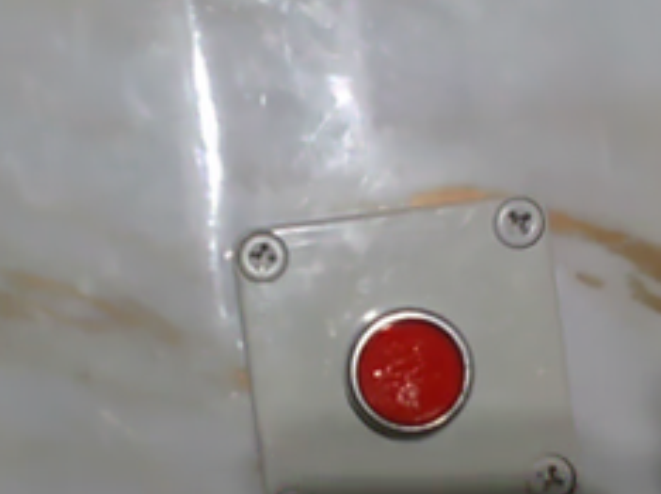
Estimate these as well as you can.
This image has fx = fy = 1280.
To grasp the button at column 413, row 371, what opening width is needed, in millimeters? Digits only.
26

